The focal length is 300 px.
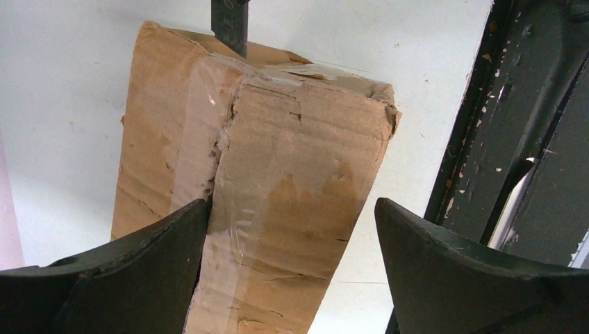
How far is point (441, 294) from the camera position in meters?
0.083

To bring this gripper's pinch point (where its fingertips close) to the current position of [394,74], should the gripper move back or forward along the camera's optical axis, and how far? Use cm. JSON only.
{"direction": "forward", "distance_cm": 15.2}

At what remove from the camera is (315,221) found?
135mm

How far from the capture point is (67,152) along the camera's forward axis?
49.0 cm

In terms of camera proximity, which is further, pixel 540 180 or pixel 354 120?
pixel 540 180

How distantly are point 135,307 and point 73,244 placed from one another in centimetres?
61.2

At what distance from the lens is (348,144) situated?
122 mm

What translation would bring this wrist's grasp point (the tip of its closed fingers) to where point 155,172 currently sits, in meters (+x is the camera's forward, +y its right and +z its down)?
(0.010, -0.073, -0.015)

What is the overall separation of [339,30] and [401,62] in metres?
0.071

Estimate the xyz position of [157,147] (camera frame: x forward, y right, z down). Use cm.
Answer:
(15.6, -7.3, -1.1)

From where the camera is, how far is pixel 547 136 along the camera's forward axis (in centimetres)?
27.3

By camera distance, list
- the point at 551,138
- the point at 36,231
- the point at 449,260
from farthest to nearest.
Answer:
the point at 36,231, the point at 551,138, the point at 449,260

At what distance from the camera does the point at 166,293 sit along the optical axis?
9.8 cm

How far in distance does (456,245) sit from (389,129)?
5.3 cm

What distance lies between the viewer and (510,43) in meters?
0.263

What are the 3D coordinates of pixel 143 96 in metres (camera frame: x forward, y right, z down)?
(0.153, -0.079, -0.037)

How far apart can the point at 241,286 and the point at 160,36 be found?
5.09 inches

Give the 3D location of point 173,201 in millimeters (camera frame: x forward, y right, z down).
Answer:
(155, -64, 18)

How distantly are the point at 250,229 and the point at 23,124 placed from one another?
1.918 ft

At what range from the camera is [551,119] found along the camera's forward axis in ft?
0.880

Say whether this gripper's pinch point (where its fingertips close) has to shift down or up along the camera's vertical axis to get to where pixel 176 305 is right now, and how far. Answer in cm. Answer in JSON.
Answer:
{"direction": "down", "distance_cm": 3.2}

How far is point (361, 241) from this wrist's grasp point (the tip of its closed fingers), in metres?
0.240

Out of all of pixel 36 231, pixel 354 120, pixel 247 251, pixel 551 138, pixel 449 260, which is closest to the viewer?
pixel 449 260

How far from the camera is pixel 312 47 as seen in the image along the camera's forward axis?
319mm

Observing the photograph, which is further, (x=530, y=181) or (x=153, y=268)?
(x=530, y=181)

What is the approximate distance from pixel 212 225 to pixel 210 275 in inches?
1.24

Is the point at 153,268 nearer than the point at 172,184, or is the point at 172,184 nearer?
the point at 153,268
